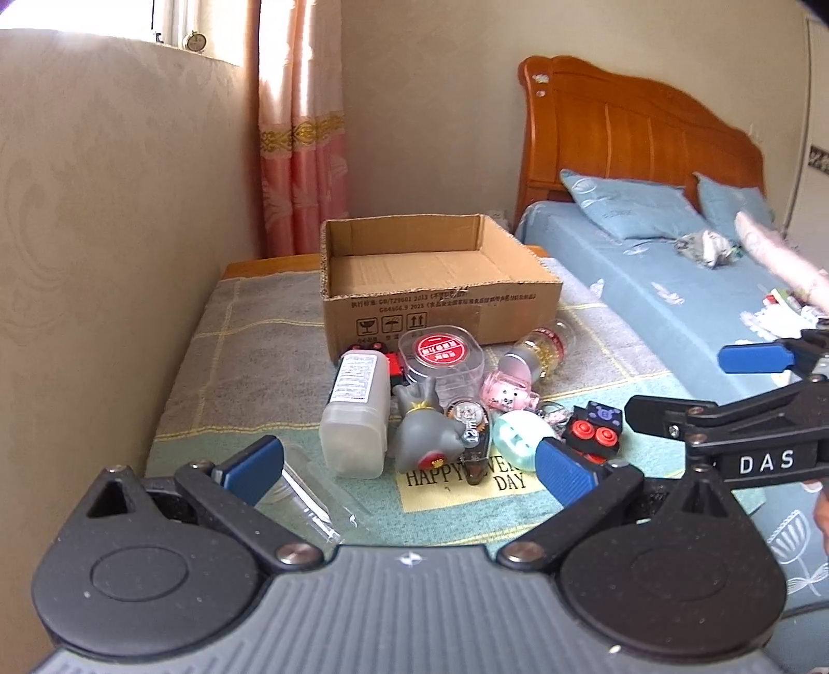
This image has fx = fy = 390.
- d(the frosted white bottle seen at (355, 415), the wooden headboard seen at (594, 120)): 1.572 m.
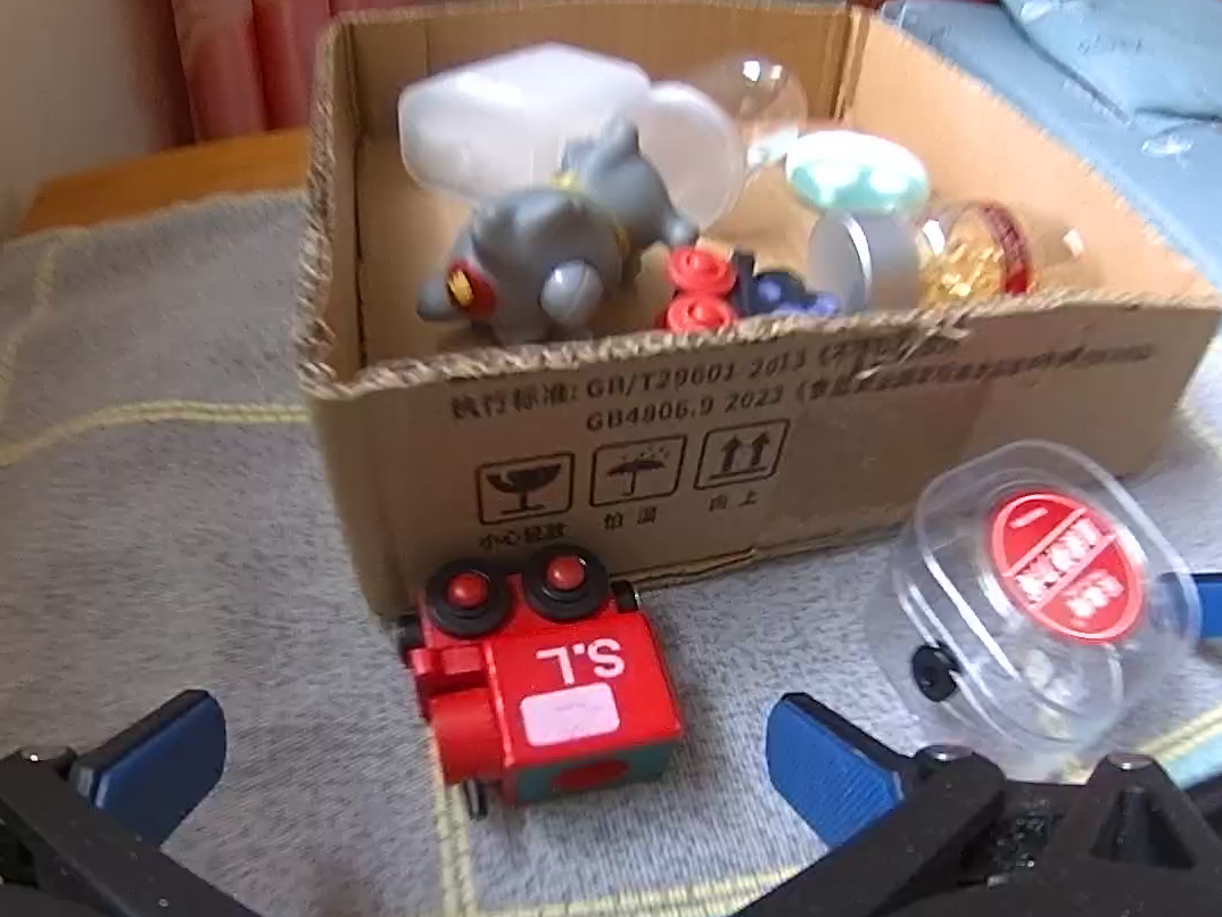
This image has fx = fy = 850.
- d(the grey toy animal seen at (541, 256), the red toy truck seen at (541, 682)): 0.106 m.
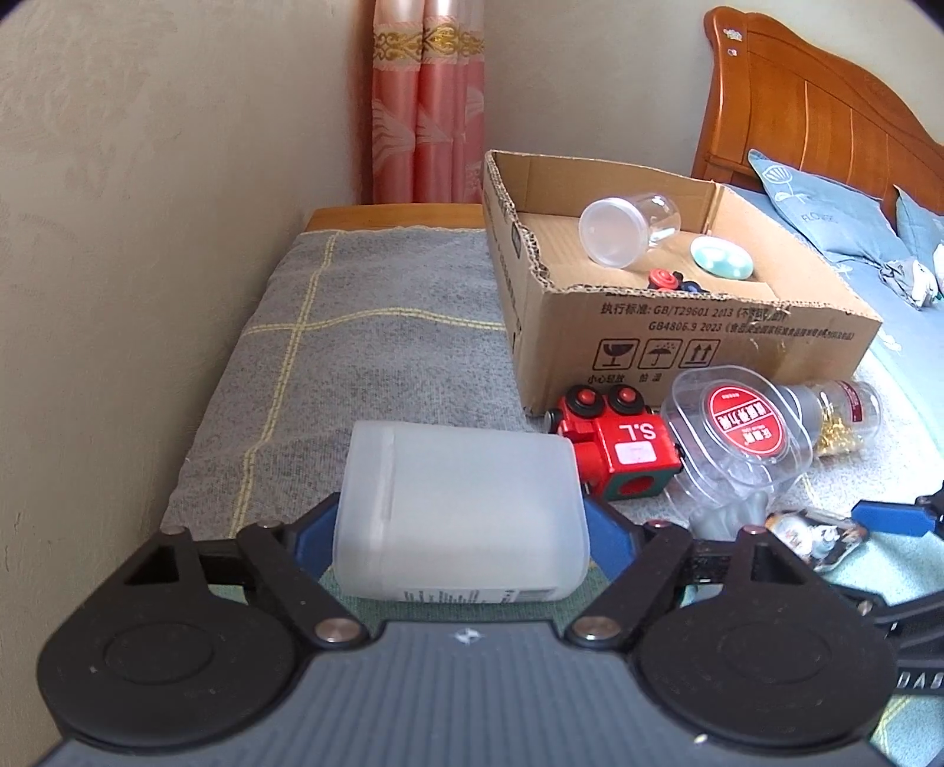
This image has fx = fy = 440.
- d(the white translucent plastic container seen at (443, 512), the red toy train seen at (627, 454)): 0.091 m.
